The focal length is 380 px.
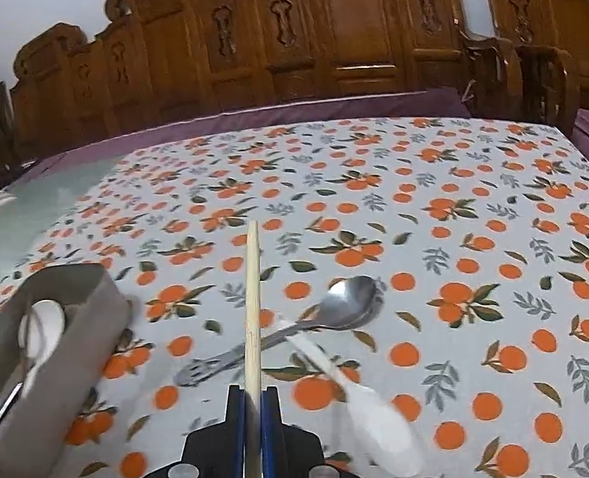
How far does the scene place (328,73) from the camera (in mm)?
1213

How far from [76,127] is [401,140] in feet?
5.18

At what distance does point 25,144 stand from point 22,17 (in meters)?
0.72

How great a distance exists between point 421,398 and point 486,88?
840 mm

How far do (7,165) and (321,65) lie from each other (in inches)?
65.35

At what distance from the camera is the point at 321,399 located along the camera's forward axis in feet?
0.75

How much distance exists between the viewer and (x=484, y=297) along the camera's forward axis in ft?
0.90

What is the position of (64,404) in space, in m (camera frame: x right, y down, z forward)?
(-0.171, 0.119, 0.228)

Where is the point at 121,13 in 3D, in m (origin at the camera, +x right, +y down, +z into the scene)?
(-0.668, -0.983, 1.288)

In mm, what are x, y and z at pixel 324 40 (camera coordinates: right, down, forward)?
(115, -677, 1174)

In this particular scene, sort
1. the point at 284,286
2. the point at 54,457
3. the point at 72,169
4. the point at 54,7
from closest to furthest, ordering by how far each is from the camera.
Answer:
the point at 54,457 → the point at 284,286 → the point at 72,169 → the point at 54,7

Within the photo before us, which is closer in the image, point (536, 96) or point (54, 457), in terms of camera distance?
point (54, 457)

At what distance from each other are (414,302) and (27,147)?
2125 mm

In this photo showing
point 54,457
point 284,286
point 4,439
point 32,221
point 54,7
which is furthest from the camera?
point 54,7

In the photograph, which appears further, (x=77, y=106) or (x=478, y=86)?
(x=77, y=106)

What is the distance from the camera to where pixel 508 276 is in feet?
0.95

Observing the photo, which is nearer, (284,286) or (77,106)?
(284,286)

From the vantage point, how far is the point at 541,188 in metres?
0.39

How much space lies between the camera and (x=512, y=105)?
0.62 meters

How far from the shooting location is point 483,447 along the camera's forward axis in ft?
0.59

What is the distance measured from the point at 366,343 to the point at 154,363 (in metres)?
0.16

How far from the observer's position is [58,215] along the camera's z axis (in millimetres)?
595

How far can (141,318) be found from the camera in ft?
1.06
